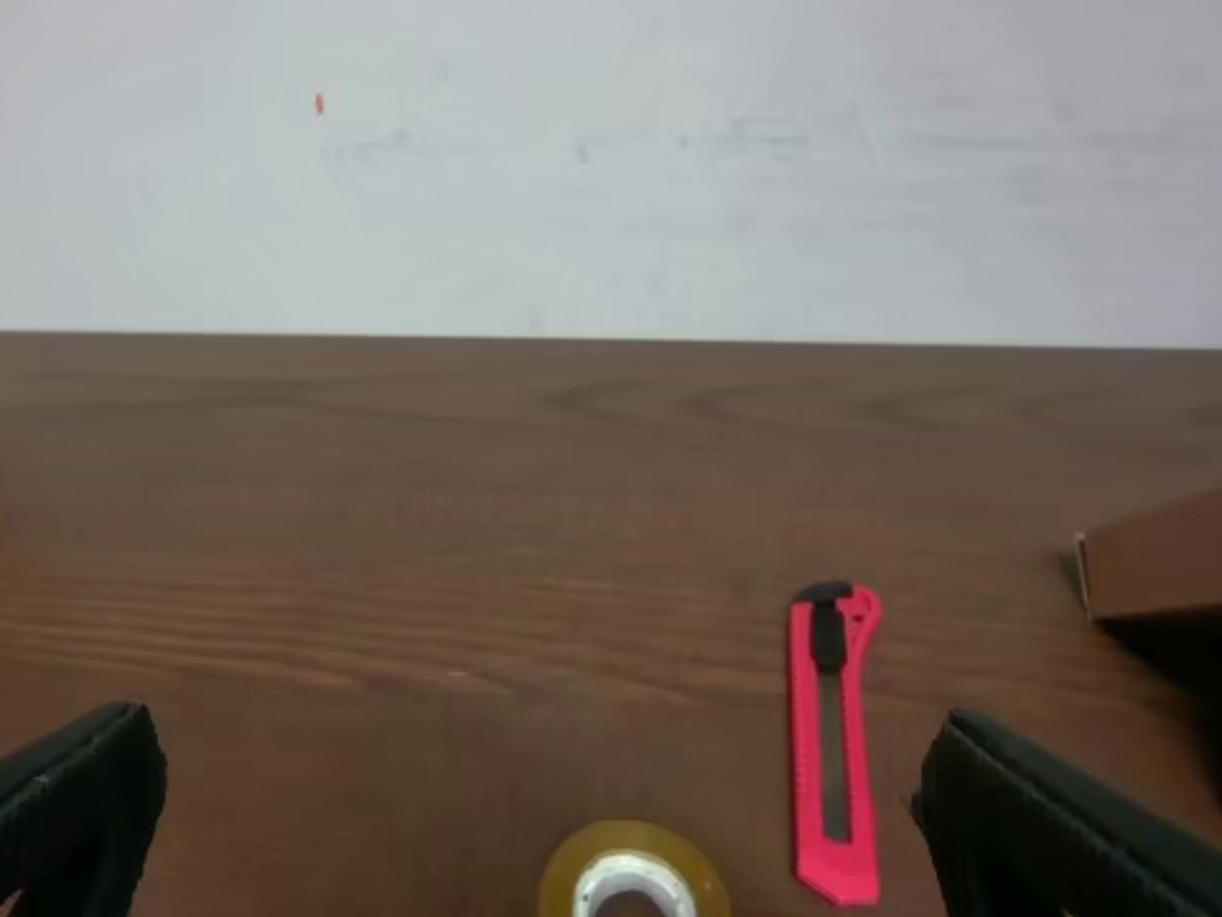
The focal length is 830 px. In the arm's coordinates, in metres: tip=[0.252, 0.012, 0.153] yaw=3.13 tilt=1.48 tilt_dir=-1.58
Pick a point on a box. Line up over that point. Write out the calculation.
Box: pixel (1210, 574)
Going straight down, the gripper lands: below the picture
Gap right in the picture ≈ 0.230 m
Gap up in the picture ≈ 0.158 m
Picture right, in the arm's axes = (cos(yaw), sin(yaw)) = (cos(3.13), sin(3.13)) = (-1.000, 0.012)
Picture up, in the arm's axes = (-sin(yaw), cos(yaw)) = (-0.012, -1.000)
Move = gap right · picture right + gap up · picture up = 0.230 · (-1.000, 0.012) + 0.158 · (-0.012, -1.000) = (-0.232, -0.155) m
Goal = tip + move = (0.252, 0.012) + (-0.232, -0.155) = (0.020, -0.143) m
Length of the move = √((-0.232)² + (-0.155)²) = 0.279 m
Lined up before moving (within 0.02 m)? 0.279 ≥ 0.02, so no
